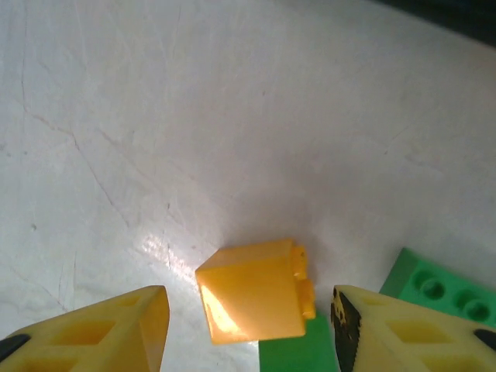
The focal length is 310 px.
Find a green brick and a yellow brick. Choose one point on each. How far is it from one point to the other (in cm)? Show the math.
Green brick: pixel (288, 349), depth ≈ 12.8 cm
Yellow brick: pixel (256, 291), depth ≈ 11.7 cm
Offset across the image ≈ 3.2 cm
Depth offset = 12.8 - 11.7 = 1.1 cm
Straight-line distance = √(offset across the image² + depth offset²) = √(3.2² + 1.1²) = 3.4 cm
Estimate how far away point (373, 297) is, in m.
0.08
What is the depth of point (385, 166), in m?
0.13
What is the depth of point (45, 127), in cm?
17.0
